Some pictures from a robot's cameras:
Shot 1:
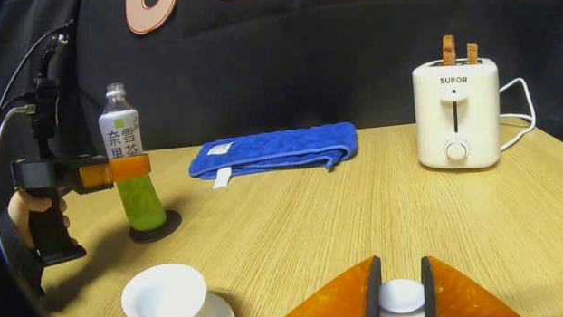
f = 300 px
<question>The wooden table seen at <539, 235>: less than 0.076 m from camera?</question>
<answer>Nope.</answer>
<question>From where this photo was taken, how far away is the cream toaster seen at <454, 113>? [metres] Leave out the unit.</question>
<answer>0.339</answer>
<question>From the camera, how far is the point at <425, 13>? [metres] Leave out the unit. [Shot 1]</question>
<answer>0.475</answer>
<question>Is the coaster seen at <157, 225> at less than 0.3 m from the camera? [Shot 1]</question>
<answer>Nope.</answer>
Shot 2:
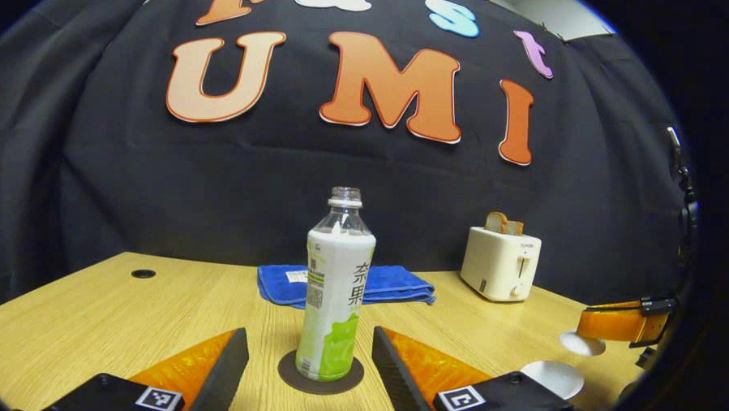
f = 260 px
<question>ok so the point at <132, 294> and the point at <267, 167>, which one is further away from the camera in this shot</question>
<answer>point at <267, 167></answer>
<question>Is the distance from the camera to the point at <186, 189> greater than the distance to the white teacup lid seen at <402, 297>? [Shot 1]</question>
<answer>Yep.</answer>
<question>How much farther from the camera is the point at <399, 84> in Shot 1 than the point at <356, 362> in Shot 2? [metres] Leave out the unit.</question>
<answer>0.336</answer>
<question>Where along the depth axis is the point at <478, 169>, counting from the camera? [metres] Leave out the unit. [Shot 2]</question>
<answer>0.698</answer>
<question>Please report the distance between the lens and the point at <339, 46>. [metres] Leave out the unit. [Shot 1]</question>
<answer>0.589</answer>
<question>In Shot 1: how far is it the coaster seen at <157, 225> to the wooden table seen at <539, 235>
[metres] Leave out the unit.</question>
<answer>0.489</answer>
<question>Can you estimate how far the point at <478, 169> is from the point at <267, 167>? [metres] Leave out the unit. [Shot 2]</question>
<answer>0.567</answer>
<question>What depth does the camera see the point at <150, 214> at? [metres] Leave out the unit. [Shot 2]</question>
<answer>0.480</answer>
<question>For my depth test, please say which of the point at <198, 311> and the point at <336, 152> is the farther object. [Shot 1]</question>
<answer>point at <336, 152></answer>
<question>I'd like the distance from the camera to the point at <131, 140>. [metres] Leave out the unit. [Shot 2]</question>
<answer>0.450</answer>
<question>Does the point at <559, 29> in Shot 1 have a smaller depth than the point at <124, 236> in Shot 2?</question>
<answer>Yep.</answer>
